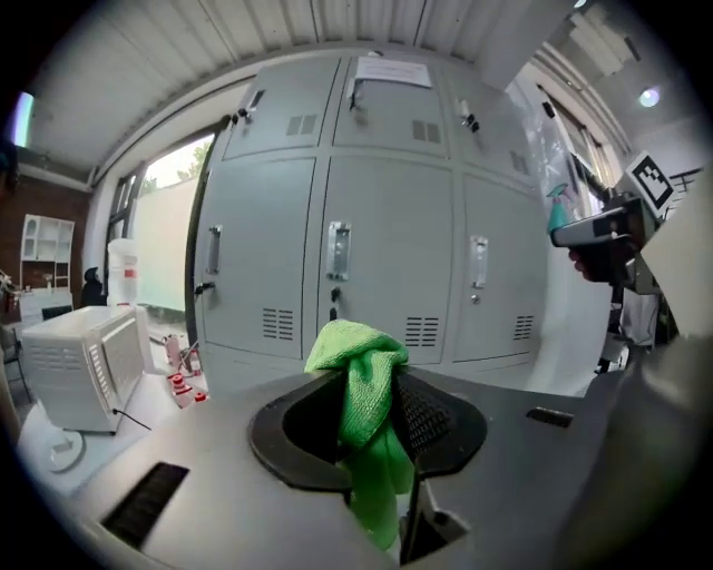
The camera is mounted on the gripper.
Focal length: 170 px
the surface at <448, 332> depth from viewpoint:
32.2 centimetres
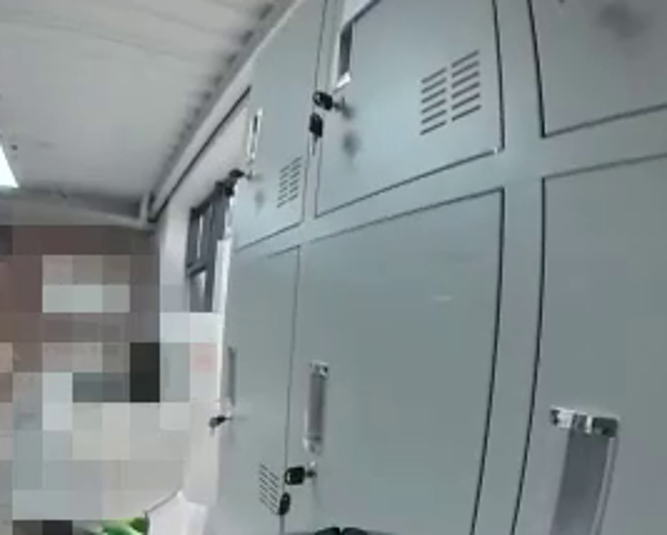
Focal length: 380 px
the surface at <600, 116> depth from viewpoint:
21.4 centimetres
